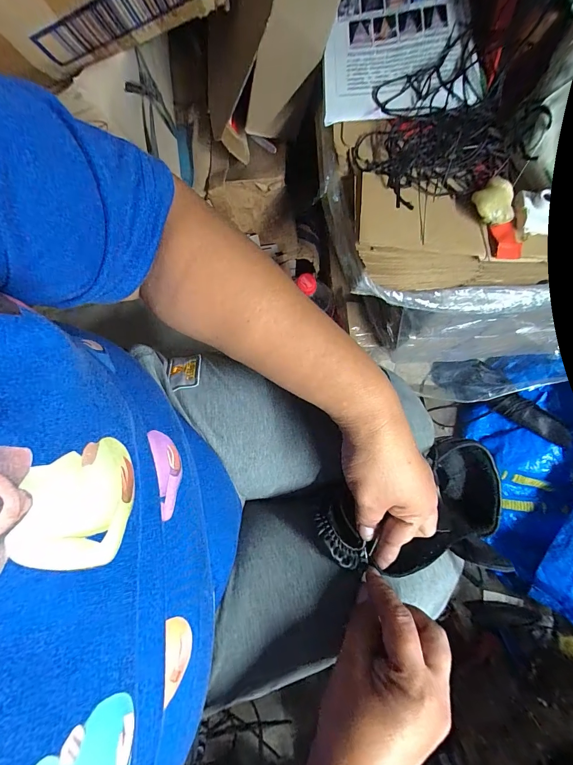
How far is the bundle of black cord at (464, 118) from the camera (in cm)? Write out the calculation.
Edges: (505, 71), (390, 189)
Actual span ≈ 16.8 cm
Apparent span = √((505 - 390)² + (189 - 71)²) = 165 px
Focal length ≈ 330 px
Distance = focal length · actual span / apparent span = 330 · 16.8 / 165 = 33.6 cm
